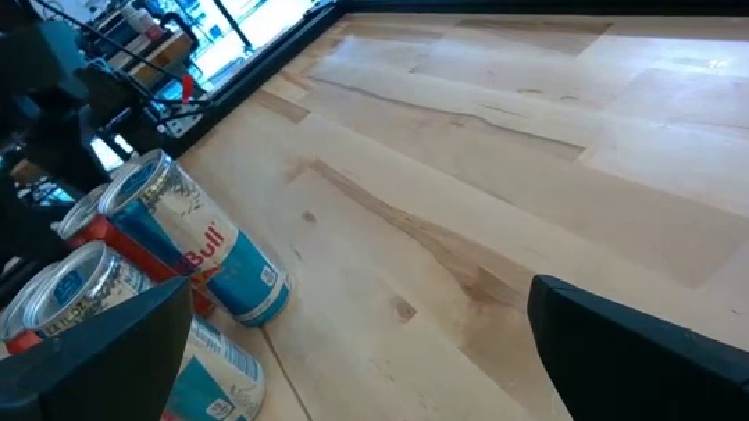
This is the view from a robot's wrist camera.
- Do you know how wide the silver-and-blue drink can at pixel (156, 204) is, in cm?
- Side to side, the width of the silver-and-blue drink can at pixel (156, 204) is about 4.6 centimetres.
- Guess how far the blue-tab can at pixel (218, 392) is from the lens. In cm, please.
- The range from the camera to the blue-tab can at pixel (218, 392) is 25.8 centimetres.
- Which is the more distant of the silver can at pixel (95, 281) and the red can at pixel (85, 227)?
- Of the silver can at pixel (95, 281) and the red can at pixel (85, 227), the one with the larger depth is the red can.
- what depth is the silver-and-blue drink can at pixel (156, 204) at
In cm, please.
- The depth of the silver-and-blue drink can at pixel (156, 204) is 25.6 centimetres.
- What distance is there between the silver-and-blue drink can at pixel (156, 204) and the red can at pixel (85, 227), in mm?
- The distance separating the silver-and-blue drink can at pixel (156, 204) and the red can at pixel (85, 227) is roughly 60 millimetres.
